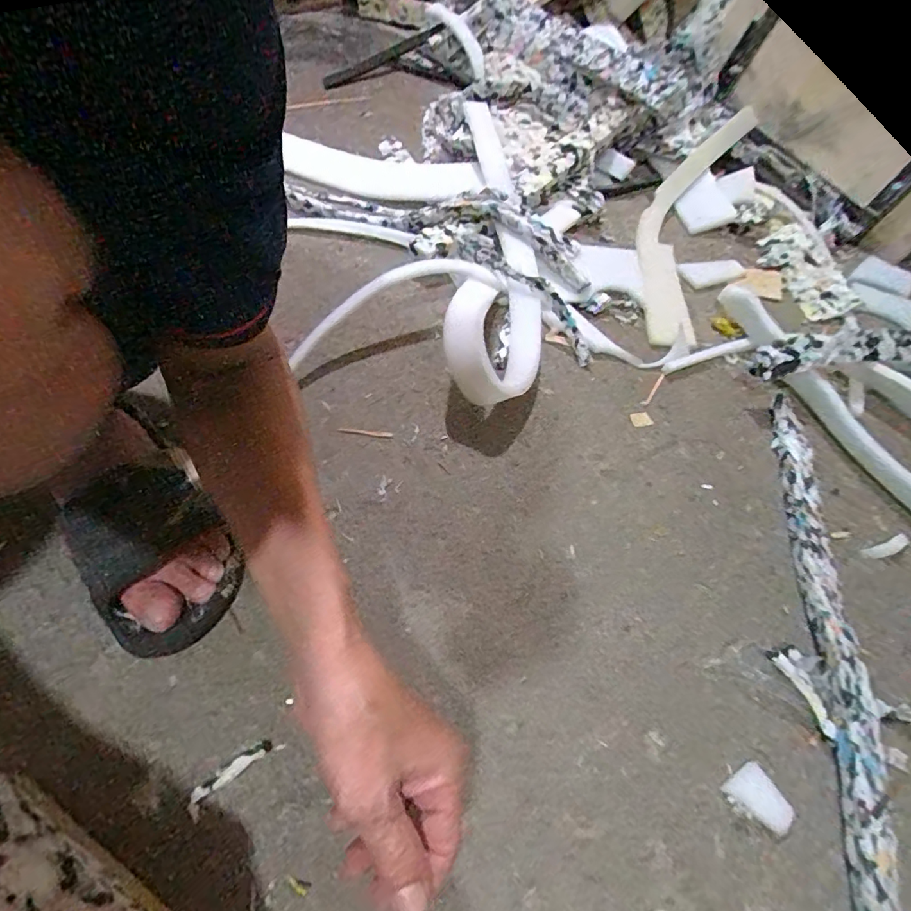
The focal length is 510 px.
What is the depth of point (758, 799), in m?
0.349
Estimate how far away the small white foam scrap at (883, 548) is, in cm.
47.9
